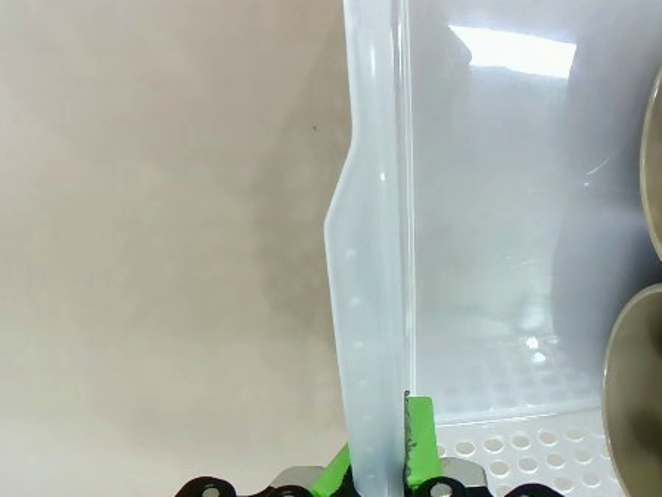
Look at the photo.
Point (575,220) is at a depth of 17.2 cm.
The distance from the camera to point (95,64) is 15.5 cm.
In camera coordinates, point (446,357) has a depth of 20.0 cm.
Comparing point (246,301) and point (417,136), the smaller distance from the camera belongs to point (417,136).
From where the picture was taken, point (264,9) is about 14.6 cm away.
